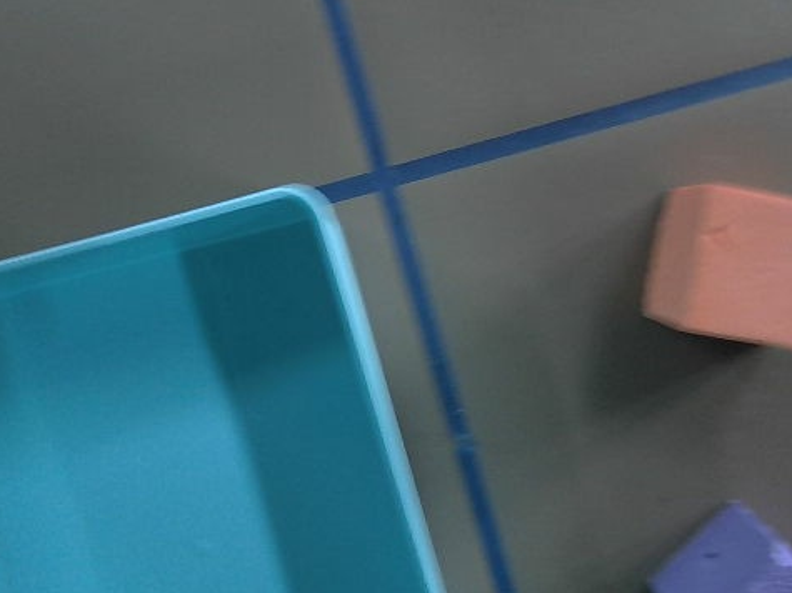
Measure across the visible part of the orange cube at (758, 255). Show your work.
Actual size ≈ 6.4 cm
Edges: (743, 340), (769, 194)
Apparent size = √((769 − 743)² + (340 − 194)²) = 148 px
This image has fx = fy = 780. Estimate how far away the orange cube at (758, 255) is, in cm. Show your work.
Distance = focal length × actual size ÷ apparent size = 780 × 6.4 ÷ 148 = 33.7 cm
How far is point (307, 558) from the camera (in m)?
0.41
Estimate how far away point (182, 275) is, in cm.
39.9
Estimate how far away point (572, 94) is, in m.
0.38
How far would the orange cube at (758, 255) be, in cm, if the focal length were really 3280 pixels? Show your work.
Distance = focal length × actual size ÷ apparent size = 3280 × 6.4 ÷ 148 = 141.8 cm
